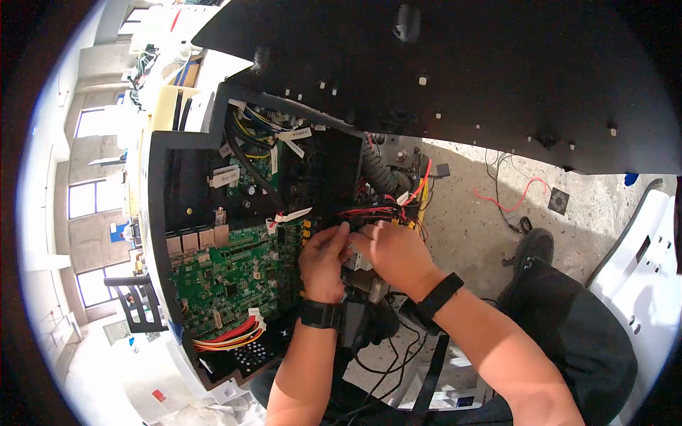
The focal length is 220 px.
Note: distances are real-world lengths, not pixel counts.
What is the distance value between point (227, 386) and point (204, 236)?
3.207 feet

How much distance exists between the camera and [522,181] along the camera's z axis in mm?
446

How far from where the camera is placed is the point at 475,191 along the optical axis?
1.712ft

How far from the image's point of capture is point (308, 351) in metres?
0.25

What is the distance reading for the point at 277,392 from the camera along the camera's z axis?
0.23 m

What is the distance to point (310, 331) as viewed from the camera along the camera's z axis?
26.1cm

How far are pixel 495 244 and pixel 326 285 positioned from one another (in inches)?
18.50

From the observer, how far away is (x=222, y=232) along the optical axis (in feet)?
0.57

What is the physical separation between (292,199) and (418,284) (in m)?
0.21

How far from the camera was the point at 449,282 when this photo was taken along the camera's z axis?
0.24m

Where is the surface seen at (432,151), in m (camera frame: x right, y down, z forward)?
(0.209, -0.201, 0.562)

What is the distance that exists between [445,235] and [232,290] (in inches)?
21.25

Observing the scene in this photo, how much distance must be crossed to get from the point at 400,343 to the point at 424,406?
39.2 cm

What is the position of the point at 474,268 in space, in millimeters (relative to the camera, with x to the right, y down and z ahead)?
(331, 123, 547)

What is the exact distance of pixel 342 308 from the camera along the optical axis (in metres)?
0.27

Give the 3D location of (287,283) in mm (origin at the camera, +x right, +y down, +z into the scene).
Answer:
(-116, 99, 347)

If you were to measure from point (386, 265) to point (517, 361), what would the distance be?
20.0 cm

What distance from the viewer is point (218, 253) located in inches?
7.39
